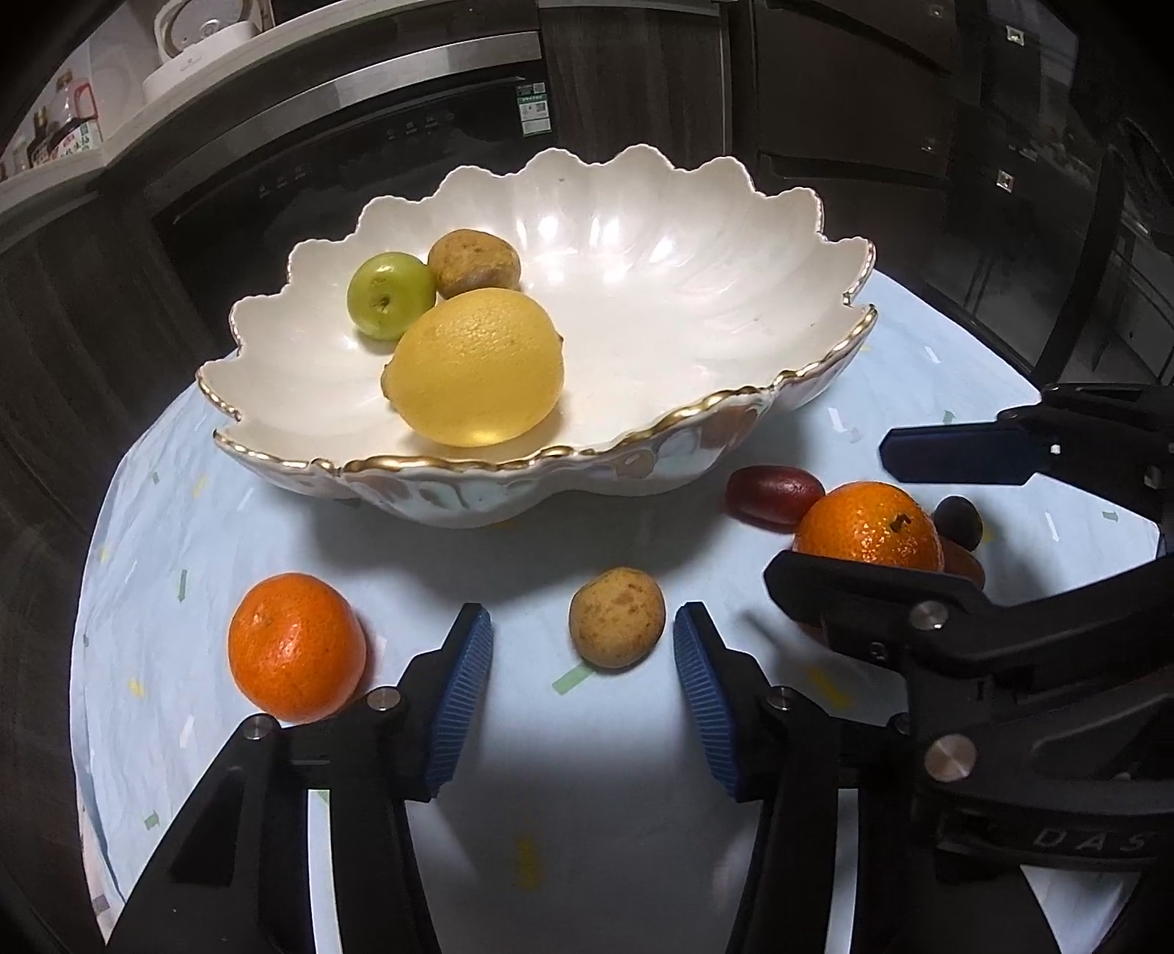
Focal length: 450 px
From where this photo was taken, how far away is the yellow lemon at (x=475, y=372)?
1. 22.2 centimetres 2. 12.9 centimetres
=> 2.
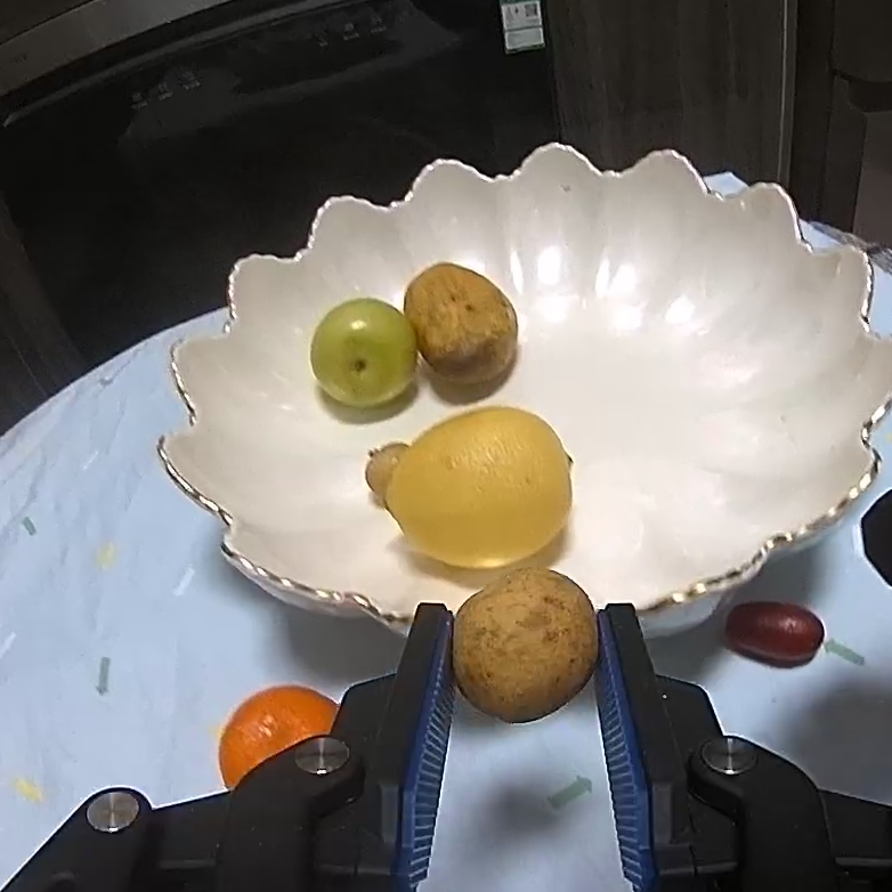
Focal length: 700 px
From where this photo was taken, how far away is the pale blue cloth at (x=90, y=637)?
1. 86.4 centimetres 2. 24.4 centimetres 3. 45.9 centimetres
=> 2.
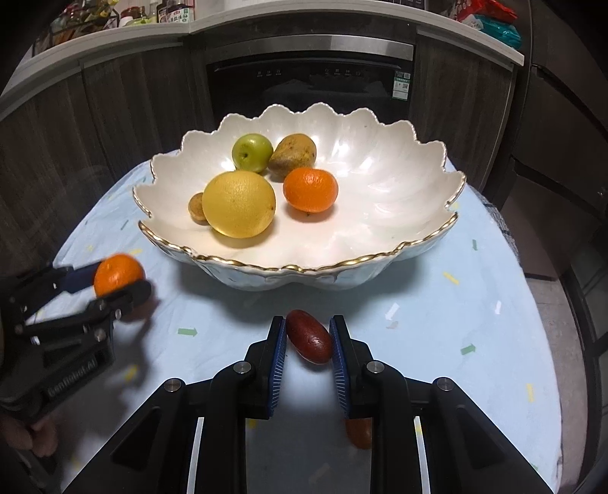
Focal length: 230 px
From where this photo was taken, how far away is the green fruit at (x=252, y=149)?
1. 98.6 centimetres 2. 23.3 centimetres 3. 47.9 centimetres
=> 2.
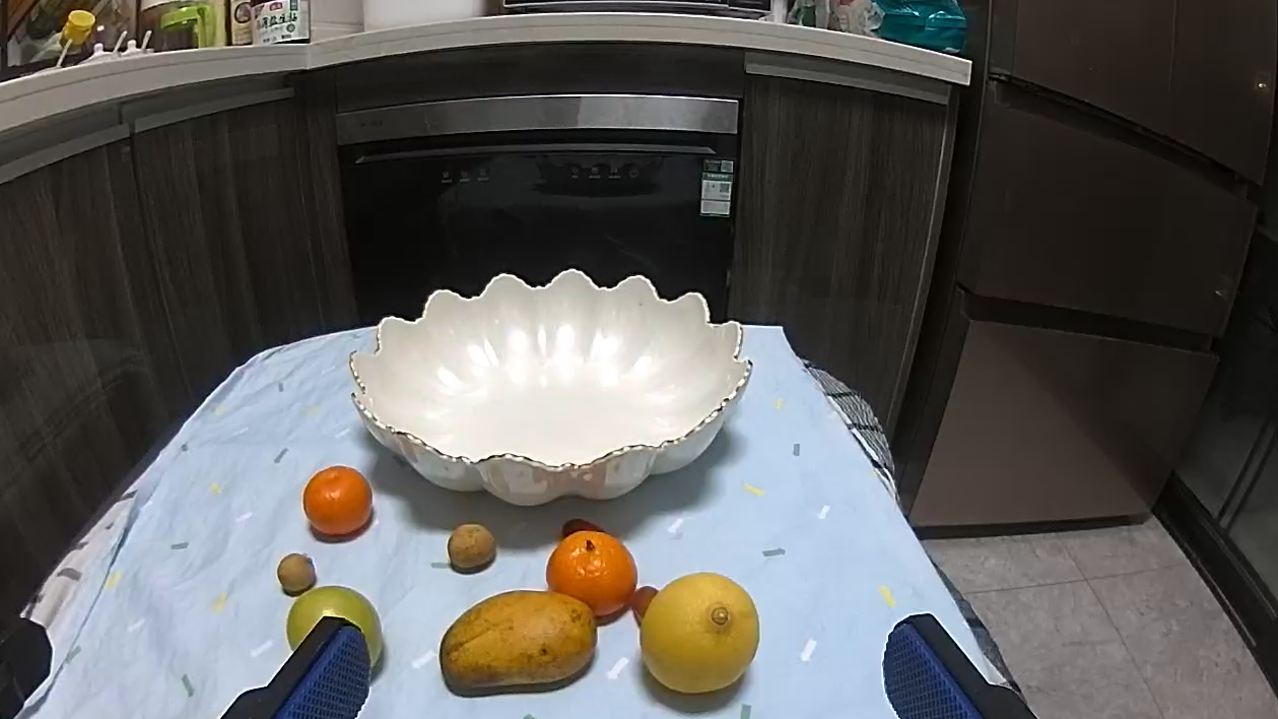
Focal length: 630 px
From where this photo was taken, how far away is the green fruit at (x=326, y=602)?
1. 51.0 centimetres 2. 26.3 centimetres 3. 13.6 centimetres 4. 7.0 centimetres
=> 2.
